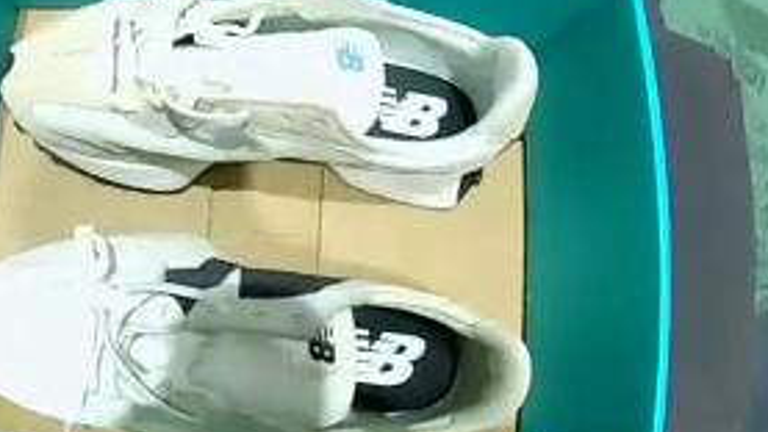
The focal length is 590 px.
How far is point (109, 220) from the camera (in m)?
0.334
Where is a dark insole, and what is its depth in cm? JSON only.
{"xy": [408, 355], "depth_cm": 30.7}
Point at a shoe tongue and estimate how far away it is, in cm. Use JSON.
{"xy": [323, 67], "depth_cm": 27.5}
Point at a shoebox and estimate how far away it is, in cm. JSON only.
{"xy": [558, 245], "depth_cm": 34.4}
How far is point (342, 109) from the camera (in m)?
0.271
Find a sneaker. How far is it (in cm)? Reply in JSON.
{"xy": [181, 78], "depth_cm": 26.4}
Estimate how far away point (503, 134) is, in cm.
28.2
